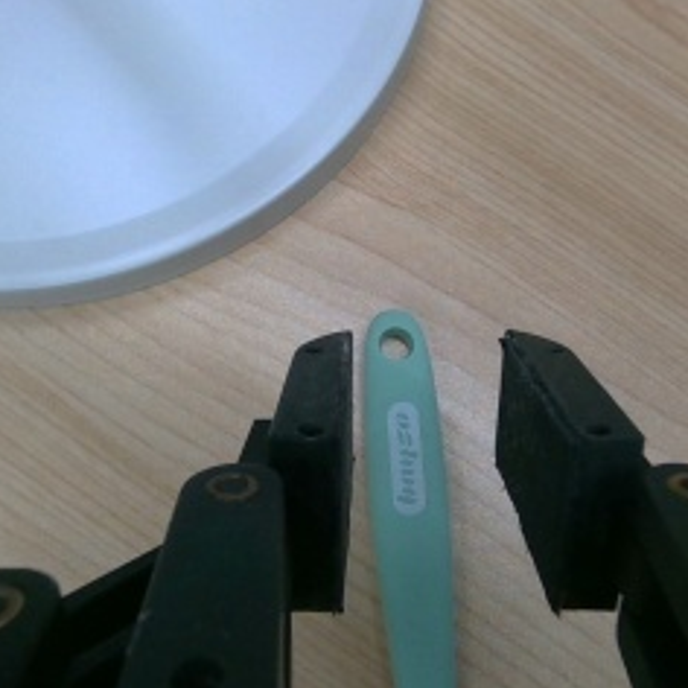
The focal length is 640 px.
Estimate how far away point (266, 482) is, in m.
0.069
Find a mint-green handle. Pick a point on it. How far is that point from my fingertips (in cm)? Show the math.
Where the fingertips would meet: pixel (425, 380), depth ≈ 11.2 cm
Mint-green handle: pixel (409, 491), depth ≈ 13.9 cm
Ahead = object depth - fingertip depth = 13.9 - 11.2 = 2.7 cm
Right of the fingertips ≈ -0.1 cm
Down from the fingertips ≈ 2.6 cm
Distance = √(ahead² + right² + down²) = √(2.7² + (-0.1)² + 2.6²) = 3.7 cm
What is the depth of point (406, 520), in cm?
13.7
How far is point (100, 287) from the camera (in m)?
0.150
